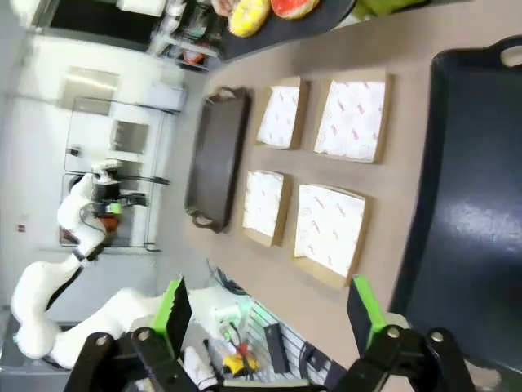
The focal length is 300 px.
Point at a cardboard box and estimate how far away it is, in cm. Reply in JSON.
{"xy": [271, 100], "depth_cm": 64.6}
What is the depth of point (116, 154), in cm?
374.8
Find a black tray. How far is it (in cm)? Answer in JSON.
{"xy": [218, 146], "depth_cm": 84.6}
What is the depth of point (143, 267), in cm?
431.3
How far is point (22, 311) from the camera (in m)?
0.615
